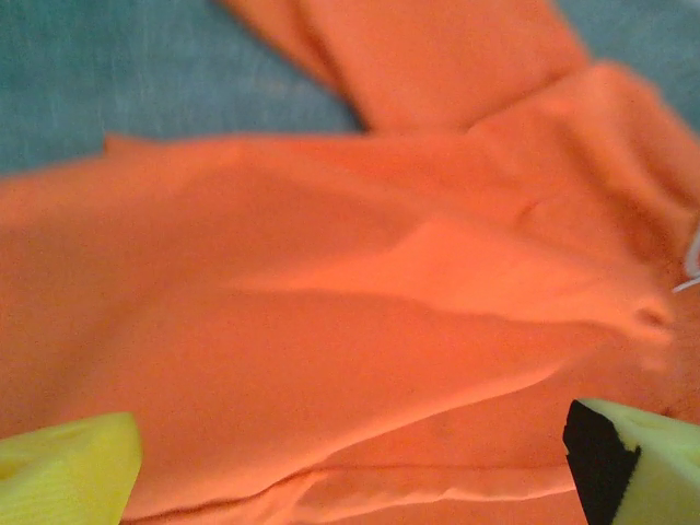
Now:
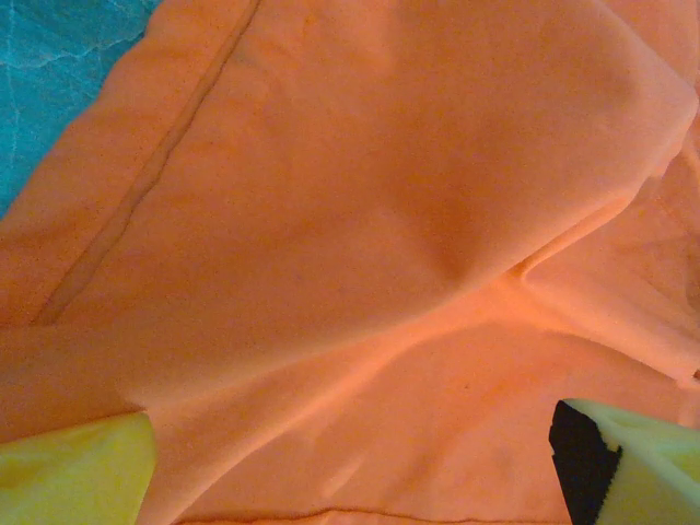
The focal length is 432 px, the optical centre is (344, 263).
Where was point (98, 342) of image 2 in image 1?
[108, 357]
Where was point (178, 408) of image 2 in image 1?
[163, 386]
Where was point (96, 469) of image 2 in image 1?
on the gripper
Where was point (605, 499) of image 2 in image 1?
on the gripper
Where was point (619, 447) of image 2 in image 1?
on the gripper
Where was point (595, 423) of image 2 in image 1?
on the gripper
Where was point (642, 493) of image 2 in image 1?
on the gripper
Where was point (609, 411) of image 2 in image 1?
on the gripper
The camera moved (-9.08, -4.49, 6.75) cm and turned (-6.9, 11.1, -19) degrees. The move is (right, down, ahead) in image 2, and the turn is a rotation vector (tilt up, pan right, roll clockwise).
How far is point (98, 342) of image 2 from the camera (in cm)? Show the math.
Match in image 1: (108, 357)
Lens distortion: small
With the camera's turn undone = (108, 357) rotated by (6.9, -11.1, 19) degrees = (-24, 207)
Disparity in y = 207 - 342 = -135 px
Pixels from centre = 207 - 263 = -56 px
Depth = (focal length * move down - pixels from centre * move ahead) / disparity = (432 * (-4.49) - (-56) * 6.75) / (-135) = (-1939.68 - (-378)) / (-135) = -1561.68 / (-135) = 11.6 cm
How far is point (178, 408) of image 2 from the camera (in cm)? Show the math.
Match in image 1: (163, 386)
Lens distortion: small
With the camera's turn undone = (163, 386) rotated by (6.9, -11.1, 19) degrees = (35, 257)
Disparity in y = 257 - 408 = -151 px
Pixels from centre = 257 - 263 = -6 px
Depth = (focal length * move down - pixels from centre * move ahead) / disparity = (432 * (-4.49) - (-6) * 6.75) / (-151) = (-1939.68 - (-40.5)) / (-151) = -1899.18 / (-151) = 12.6 cm
